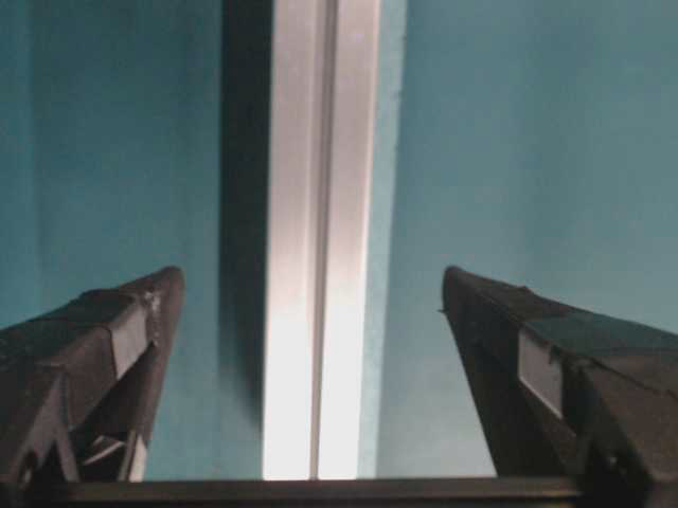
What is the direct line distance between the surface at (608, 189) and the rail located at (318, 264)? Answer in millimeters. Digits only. 120
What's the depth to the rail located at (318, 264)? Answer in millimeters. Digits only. 226
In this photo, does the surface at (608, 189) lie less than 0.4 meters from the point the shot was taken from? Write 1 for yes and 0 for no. 1
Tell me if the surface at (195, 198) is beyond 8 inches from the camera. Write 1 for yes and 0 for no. 1
